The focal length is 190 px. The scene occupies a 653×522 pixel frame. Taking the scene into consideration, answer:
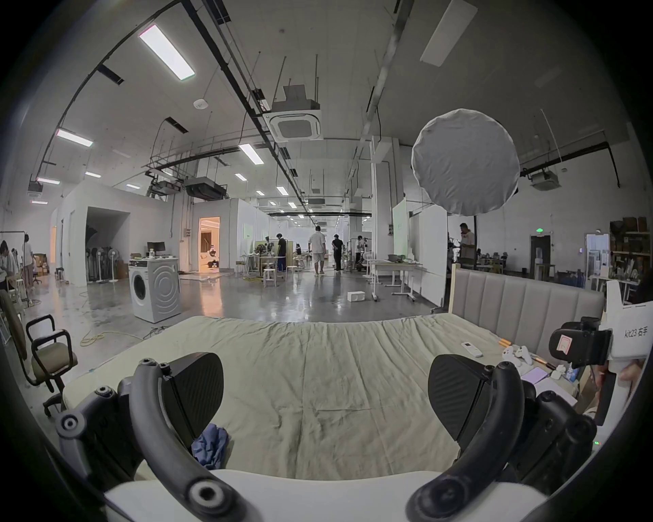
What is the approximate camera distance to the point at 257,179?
7.771 meters

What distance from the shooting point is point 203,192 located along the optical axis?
19.819 feet

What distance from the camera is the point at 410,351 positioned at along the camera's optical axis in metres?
0.811

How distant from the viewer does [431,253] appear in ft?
10.474

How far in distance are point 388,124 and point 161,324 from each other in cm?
756.8

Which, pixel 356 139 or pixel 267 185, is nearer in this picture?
pixel 356 139

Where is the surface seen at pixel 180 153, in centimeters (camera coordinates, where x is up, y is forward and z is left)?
(438.6, 553.5, 593.4)

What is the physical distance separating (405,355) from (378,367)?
0.543 feet

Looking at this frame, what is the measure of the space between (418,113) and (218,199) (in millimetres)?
7886

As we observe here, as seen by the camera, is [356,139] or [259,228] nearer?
[356,139]

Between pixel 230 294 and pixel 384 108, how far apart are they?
6.524m

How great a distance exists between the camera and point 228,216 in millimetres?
6907

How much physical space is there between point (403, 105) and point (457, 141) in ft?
16.463

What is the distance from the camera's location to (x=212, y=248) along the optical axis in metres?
7.018

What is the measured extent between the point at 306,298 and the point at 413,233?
9.214 ft

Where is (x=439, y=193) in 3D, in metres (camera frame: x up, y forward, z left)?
(0.538, 1.302, -0.886)

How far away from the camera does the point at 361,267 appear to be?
7727mm

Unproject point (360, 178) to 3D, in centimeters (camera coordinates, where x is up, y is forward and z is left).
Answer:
(357.8, 773.1, -141.2)

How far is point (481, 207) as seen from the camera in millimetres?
1148

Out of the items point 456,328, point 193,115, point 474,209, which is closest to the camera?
point 456,328

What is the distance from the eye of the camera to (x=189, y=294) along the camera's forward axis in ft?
11.824

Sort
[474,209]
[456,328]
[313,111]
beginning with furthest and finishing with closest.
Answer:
1. [313,111]
2. [474,209]
3. [456,328]
